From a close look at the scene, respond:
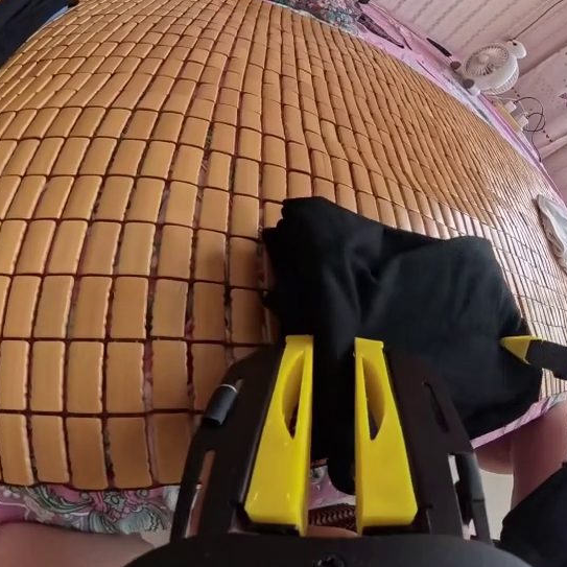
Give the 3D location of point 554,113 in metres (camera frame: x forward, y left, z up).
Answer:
(1.185, -1.614, 1.212)

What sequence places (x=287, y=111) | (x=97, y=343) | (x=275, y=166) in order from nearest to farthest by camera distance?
(x=97, y=343) → (x=275, y=166) → (x=287, y=111)

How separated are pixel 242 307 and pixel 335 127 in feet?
0.938

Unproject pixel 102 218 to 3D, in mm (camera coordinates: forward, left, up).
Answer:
(191, 129, 49)

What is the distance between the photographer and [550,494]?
0.219 m

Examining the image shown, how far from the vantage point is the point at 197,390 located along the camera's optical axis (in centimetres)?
16.5

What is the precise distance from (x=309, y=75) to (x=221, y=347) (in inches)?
16.78

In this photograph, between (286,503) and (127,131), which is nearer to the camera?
(286,503)

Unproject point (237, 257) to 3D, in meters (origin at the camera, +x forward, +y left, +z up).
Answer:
(0.217, 0.034, 0.019)

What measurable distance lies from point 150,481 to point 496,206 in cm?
65.9

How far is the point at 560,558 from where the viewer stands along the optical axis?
5.24 inches

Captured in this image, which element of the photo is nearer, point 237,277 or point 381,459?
point 381,459

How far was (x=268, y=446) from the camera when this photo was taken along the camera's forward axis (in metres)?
0.071

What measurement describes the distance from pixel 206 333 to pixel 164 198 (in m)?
0.108

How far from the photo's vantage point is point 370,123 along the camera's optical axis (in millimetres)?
401

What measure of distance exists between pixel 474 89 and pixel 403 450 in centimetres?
141.0

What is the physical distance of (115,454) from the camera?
134mm

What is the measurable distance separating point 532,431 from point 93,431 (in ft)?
2.008

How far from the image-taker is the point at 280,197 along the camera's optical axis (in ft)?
0.849

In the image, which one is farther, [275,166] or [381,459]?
[275,166]

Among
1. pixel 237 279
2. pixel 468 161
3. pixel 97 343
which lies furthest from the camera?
pixel 468 161

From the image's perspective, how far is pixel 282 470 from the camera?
0.064 metres

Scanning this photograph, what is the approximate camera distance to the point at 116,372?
152 millimetres
